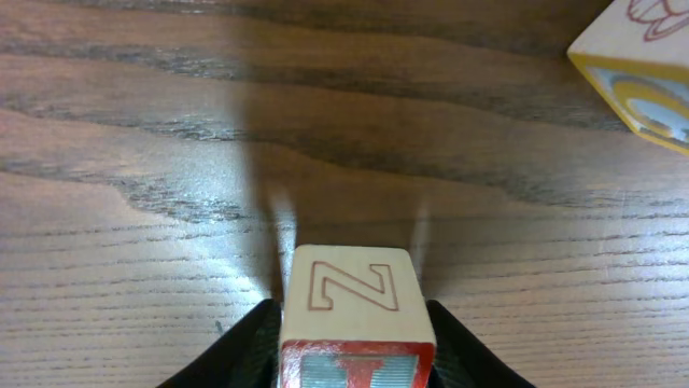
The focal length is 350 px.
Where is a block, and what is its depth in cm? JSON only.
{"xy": [357, 337], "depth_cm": 6.7}
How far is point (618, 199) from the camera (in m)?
0.088
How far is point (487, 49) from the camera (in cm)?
7.1
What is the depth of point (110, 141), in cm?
7.7
